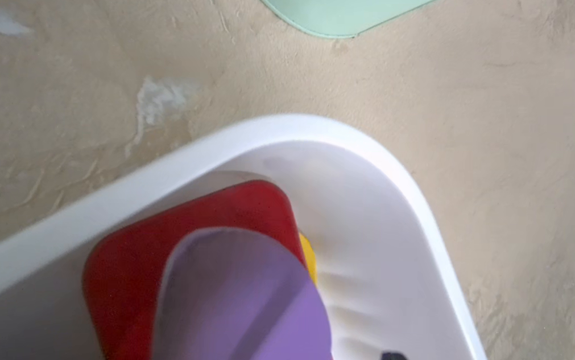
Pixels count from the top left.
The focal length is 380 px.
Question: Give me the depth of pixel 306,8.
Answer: 0.146 meters.

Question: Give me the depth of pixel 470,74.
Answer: 0.233 meters.

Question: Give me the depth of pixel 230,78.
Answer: 0.143 meters.

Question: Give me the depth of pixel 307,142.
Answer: 0.087 meters.

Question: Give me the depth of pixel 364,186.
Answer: 0.108 meters.

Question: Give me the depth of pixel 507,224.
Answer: 0.250 meters.

